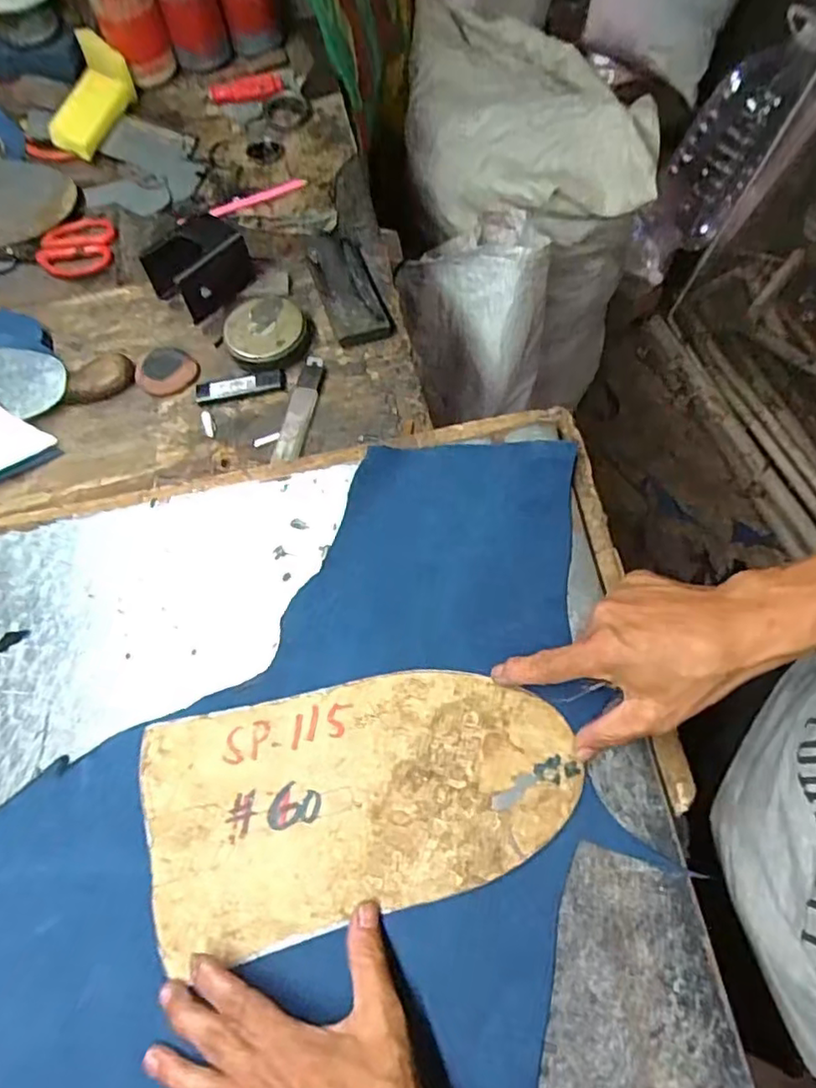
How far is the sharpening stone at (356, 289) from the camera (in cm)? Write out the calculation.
Edge pixels: (325, 233), (370, 343)
True size ≈ 11.7 cm
Size in pixels = √((370 - 325)² + (343 - 233)²) = 119 px
Focal length ≈ 640 px
Distance from the camera = focal length × true size / size in pixels = 640 × 11.7 / 119 = 62.9 cm
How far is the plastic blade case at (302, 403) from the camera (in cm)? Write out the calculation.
Edge pixels: (316, 357), (286, 462)
True size ≈ 9.8 cm
Size in pixels = √((316 - 286)² + (462 - 357)²) = 109 px
Distance from the camera = focal length × true size / size in pixels = 640 × 9.8 / 109 = 57.5 cm
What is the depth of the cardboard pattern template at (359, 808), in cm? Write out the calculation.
Edge pixels: (148, 855), (574, 746)
True size ≈ 29.0 cm
Size in pixels = √((574 - 148)² + (855 - 746)²) = 440 px
Distance from the camera = focal length × true size / size in pixels = 640 × 29.0 / 440 = 42.2 cm
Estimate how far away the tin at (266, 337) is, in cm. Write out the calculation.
Edge pixels: (222, 332), (312, 332)
True size ≈ 8.4 cm
Size in pixels = 312 - 222 = 90 px
Distance from the camera = focal length × true size / size in pixels = 640 × 8.4 / 90 = 59.7 cm
